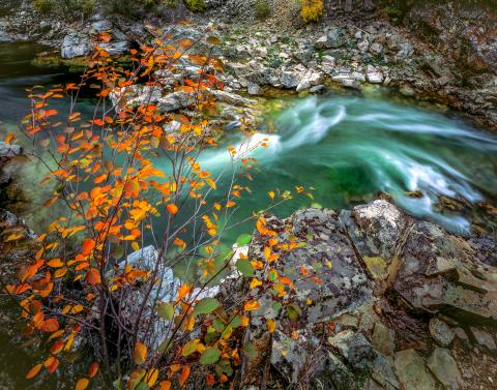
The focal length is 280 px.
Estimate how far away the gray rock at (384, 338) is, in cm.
270.1
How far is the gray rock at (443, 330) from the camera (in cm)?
279.9
